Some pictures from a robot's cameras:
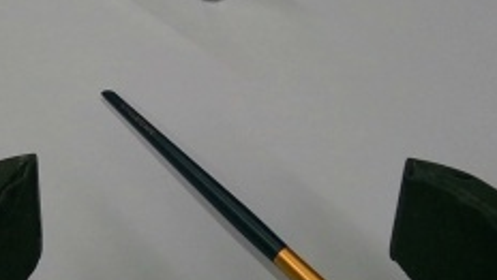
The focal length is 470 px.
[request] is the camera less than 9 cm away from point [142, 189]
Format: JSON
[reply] {"value": false}
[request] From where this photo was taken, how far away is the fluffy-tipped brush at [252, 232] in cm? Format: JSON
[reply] {"value_cm": 16.7}
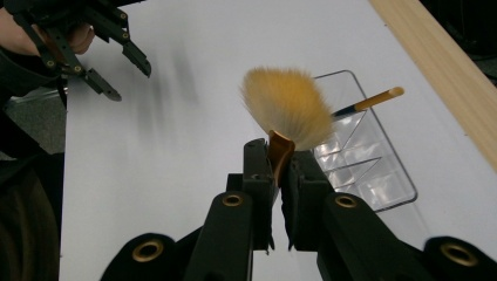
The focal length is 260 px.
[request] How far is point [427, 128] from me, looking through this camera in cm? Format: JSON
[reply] {"value_cm": 31.9}
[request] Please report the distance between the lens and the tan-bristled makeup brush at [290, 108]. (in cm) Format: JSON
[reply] {"value_cm": 9.5}
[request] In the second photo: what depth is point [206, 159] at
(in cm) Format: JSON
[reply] {"value_cm": 32.4}
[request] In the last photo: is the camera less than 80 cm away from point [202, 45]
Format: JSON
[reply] {"value": true}
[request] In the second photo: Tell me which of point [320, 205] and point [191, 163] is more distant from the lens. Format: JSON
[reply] {"value": "point [191, 163]"}
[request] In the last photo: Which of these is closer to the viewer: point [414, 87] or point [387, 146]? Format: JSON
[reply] {"value": "point [387, 146]"}
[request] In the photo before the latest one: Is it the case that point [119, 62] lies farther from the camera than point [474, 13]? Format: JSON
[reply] {"value": false}
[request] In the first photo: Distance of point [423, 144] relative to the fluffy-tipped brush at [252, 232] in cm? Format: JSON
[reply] {"value_cm": 8.7}
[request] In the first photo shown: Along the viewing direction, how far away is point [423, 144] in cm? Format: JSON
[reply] {"value_cm": 20.8}
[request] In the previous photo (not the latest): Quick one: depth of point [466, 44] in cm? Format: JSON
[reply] {"value_cm": 26.1}
